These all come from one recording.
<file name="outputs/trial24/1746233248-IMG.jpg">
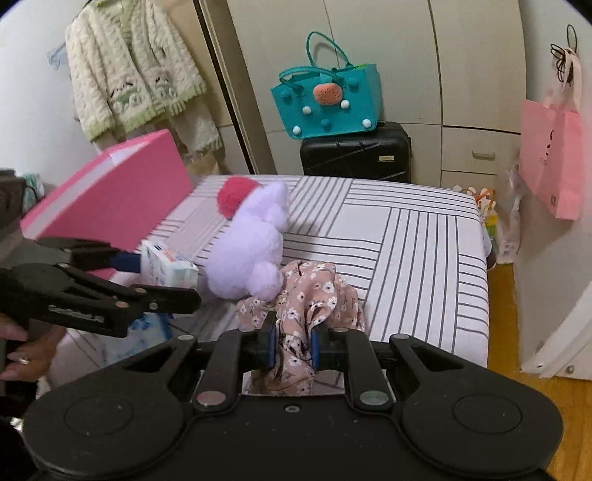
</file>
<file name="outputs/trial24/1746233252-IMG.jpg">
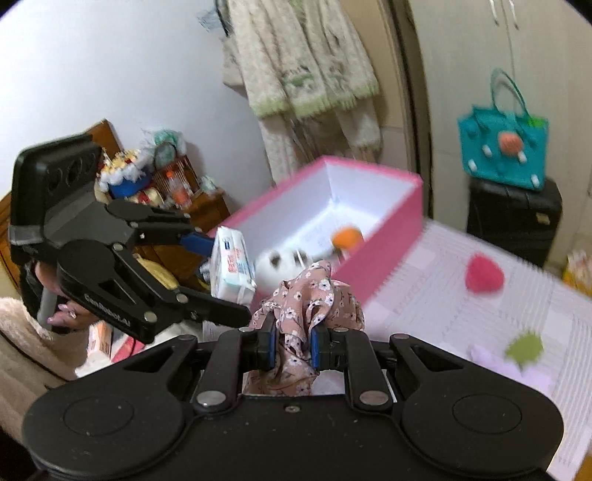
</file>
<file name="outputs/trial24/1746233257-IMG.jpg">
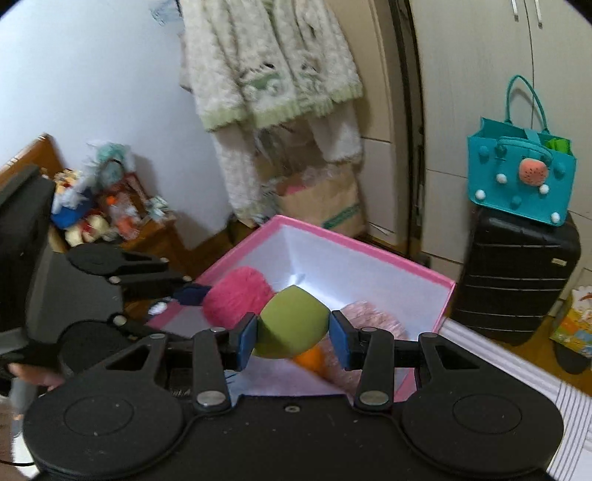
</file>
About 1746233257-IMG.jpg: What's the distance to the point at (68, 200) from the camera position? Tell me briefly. Approximately 0.734 m.
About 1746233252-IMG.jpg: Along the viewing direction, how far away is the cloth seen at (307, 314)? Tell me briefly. About 0.118 m from the camera.
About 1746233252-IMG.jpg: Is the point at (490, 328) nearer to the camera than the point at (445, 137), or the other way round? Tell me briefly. That's the point at (490, 328).
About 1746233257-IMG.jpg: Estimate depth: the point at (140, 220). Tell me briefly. Approximately 0.943 m.
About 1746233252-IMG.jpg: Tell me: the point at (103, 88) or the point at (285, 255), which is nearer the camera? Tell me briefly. The point at (285, 255) is closer to the camera.
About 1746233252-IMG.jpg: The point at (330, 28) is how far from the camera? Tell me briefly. The camera is 0.803 m from the point at (330, 28).
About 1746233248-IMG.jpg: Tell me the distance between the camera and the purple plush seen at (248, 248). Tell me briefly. That's 0.182 m.
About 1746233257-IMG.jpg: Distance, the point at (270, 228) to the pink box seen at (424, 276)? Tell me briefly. Close to 0.173 m.
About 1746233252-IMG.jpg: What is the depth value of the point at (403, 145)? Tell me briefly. It's about 1.168 m away.
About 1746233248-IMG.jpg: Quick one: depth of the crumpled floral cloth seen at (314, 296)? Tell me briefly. Somewhere near 0.122 m.
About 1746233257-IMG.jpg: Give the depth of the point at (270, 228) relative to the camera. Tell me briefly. 0.307 m.
